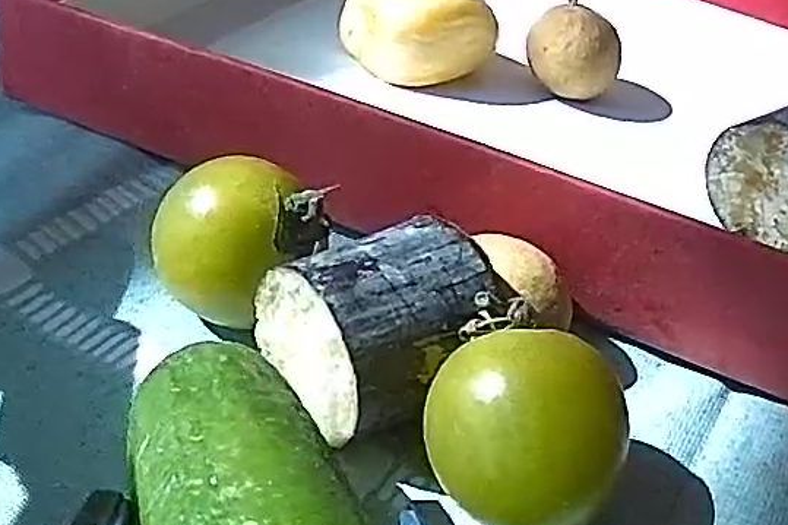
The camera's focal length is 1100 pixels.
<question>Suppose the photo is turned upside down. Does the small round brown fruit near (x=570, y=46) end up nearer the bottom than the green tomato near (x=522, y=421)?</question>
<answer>yes</answer>
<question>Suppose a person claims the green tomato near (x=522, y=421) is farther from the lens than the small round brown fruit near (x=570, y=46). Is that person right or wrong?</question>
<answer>wrong</answer>
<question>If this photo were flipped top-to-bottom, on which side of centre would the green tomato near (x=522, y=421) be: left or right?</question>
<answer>right</answer>
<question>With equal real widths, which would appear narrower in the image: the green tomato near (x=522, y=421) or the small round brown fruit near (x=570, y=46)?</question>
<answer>the small round brown fruit</answer>
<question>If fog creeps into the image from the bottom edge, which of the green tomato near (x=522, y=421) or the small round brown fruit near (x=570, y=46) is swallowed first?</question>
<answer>the green tomato</answer>
